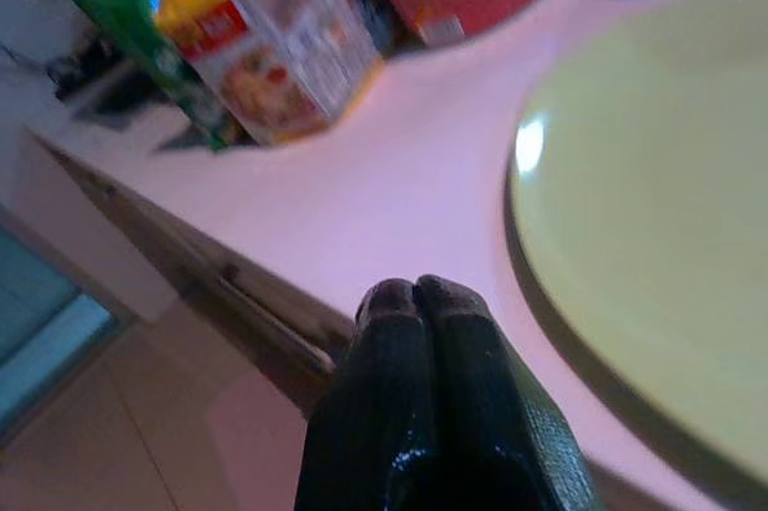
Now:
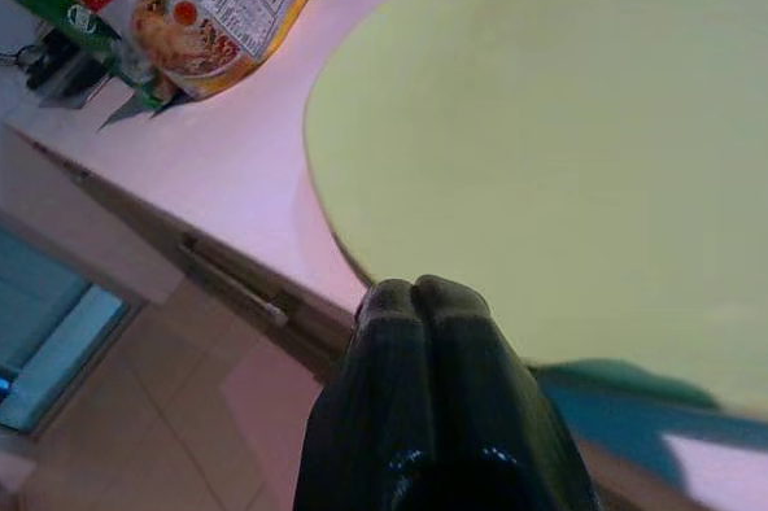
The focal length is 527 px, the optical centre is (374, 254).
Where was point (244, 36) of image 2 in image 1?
[324, 100]
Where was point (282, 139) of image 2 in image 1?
[367, 206]
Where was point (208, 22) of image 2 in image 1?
[295, 85]
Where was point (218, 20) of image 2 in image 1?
[305, 84]
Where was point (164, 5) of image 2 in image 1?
[259, 66]
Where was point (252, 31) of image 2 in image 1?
[331, 96]
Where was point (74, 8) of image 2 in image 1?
[161, 50]
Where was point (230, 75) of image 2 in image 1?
[301, 130]
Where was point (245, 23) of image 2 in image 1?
[327, 89]
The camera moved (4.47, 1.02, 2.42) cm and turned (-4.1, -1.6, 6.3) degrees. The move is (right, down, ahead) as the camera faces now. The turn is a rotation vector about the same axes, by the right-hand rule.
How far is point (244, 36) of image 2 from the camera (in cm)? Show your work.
Same point in image 1: (324, 100)
Lens distortion: small
With the camera's turn undone = (324, 100) rotated by (4.1, 1.6, -6.3) degrees = (319, 64)
Parallax in x = 319 - 244 = 75 px
Pixels from centre = 319 - 374 = -55 px
Depth = (focal length × move right - pixels from centre × move ahead) / parallax = (527 × 4.47 - (-55) × 2.42) / 75 = (2355.69 - (-133.1)) / 75 = 2488.79 / 75 = 33.2 cm
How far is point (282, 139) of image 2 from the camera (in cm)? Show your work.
Same point in image 1: (367, 206)
Lens distortion: small
With the camera's turn undone = (367, 206) rotated by (4.1, 1.6, -6.3) degrees = (374, 168)
Parallax in x = 374 - 282 = 92 px
Pixels from centre = 374 - 374 = 0 px
Depth = (focal length × move right - pixels from centre × move ahead) / parallax = (527 × 4.47 - 0 × 2.42) / 92 = (2355.69 - 0) / 92 = 2355.69 / 92 = 25.6 cm
